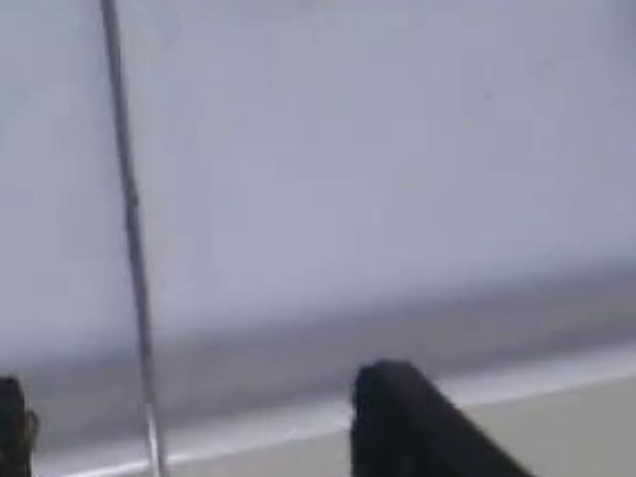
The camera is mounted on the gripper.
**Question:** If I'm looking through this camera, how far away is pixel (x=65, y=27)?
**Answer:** 19.6 centimeters

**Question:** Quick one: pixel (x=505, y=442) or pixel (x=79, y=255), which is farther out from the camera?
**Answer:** Pixel (x=505, y=442)

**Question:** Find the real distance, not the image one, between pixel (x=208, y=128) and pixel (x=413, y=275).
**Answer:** 5.2 centimeters

